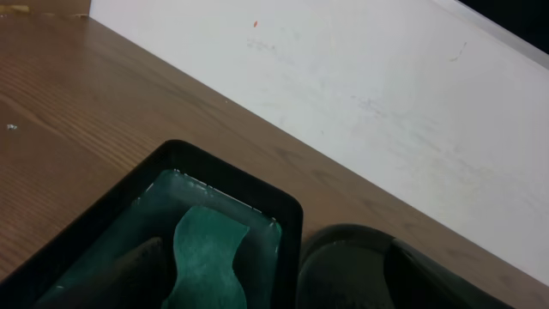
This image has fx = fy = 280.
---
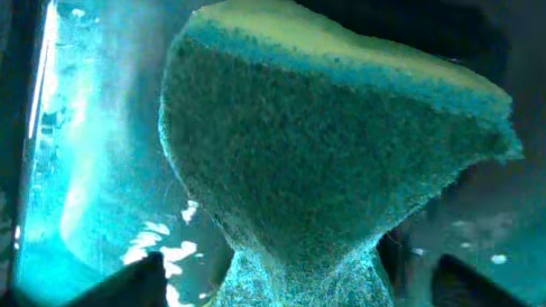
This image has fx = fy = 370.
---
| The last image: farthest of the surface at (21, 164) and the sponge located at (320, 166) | the surface at (21, 164) |
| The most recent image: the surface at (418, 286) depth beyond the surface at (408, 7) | 4 cm |
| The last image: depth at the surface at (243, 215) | 7 cm |
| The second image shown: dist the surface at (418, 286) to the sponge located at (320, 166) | 8 cm |
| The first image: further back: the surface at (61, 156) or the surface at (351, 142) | the surface at (351, 142) |
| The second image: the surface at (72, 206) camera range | 13 cm |
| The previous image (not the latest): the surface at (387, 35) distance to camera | 49 cm |
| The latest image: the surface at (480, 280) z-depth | 7 cm |
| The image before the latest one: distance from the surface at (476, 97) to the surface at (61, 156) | 64 cm |
